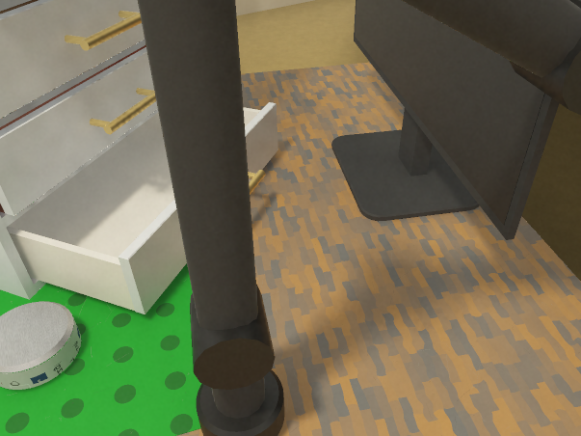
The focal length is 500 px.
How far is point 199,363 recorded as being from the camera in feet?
1.112

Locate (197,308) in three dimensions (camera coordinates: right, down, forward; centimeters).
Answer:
(-6.3, 6.1, 33.8)

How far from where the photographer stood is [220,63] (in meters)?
0.230

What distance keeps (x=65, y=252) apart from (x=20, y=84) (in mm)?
167

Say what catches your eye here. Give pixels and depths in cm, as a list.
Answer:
- monitor (453, 113): 54.3 cm
- can (32, 344): 46.9 cm

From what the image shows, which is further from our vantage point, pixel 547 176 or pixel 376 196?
pixel 547 176

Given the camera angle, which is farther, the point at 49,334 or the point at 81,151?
the point at 81,151

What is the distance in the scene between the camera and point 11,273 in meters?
0.541

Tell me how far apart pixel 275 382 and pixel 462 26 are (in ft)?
1.023

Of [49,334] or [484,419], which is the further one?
[49,334]

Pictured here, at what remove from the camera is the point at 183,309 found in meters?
0.545

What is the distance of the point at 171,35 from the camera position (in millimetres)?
218

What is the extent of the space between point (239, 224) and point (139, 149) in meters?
0.547

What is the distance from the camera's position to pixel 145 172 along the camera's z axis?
0.735 meters

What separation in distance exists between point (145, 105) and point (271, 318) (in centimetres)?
29.5

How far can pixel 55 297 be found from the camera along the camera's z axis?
563mm

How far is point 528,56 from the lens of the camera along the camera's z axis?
0.950 ft

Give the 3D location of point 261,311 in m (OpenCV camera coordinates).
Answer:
(-0.021, 0.068, 0.368)
